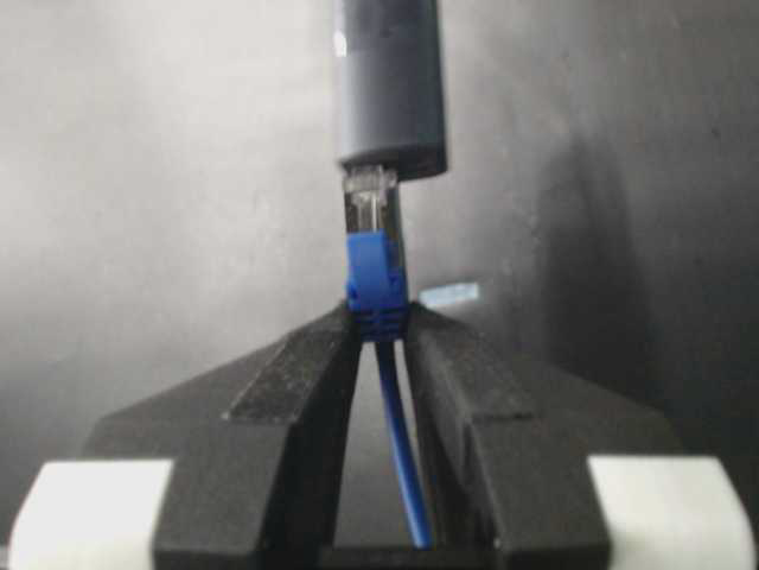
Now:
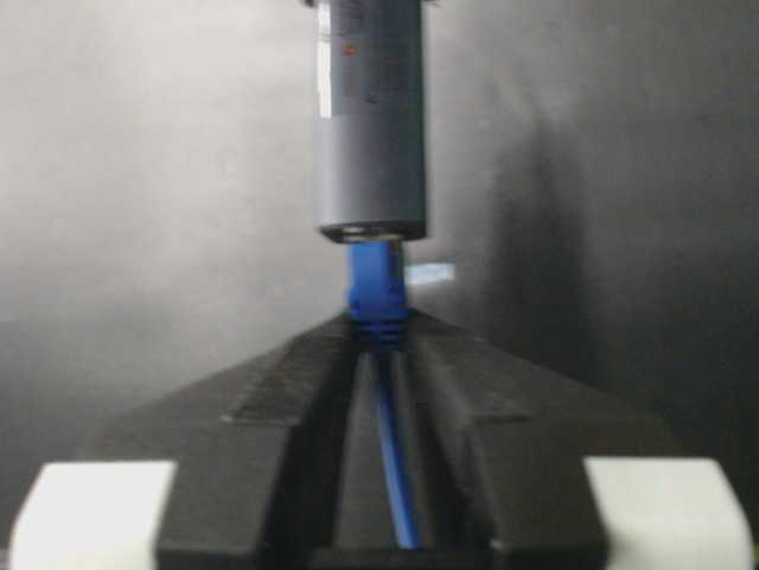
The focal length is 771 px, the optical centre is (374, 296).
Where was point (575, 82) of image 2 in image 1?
[590, 106]
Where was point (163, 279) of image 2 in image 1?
[203, 314]
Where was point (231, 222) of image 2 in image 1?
[266, 257]
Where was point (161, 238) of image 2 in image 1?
[201, 275]
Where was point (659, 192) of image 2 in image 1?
[678, 205]
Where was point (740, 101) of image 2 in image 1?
[752, 114]
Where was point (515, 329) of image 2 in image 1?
[543, 344]
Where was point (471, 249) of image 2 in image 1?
[496, 270]
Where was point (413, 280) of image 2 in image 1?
[439, 300]
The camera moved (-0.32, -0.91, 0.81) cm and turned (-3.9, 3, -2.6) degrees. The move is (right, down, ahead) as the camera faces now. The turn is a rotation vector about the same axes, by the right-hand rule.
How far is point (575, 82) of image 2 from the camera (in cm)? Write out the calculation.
Same point in image 1: (590, 106)
Lens distortion: small
Without the rotation = (590, 106) rotated by (3.9, -3, 2.6) degrees = (560, 62)
Parallax in y = 62 − 82 = -20 px
Pixels from centre = 62 − 296 = -234 px
Depth = (focal length × move down − pixels from centre × move ahead) / parallax = (771 × (-0.91) − (-234) × 0.81) / (-20) = (-701.61 − (-189.54)) / (-20) = -512.07 / (-20) = 25.6 cm
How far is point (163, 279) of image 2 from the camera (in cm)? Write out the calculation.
Same point in image 1: (203, 314)
Lens distortion: small
Without the rotation = (203, 314) rotated by (3.9, -3, 2.6) degrees = (160, 253)
Parallax in y = 253 − 279 = -26 px
Pixels from centre = 253 − 296 = -43 px
Depth = (focal length × move down − pixels from centre × move ahead) / parallax = (771 × (-0.91) − (-43) × 0.81) / (-26) = (-701.61 − (-34.83)) / (-26) = -666.78 / (-26) = 25.6 cm
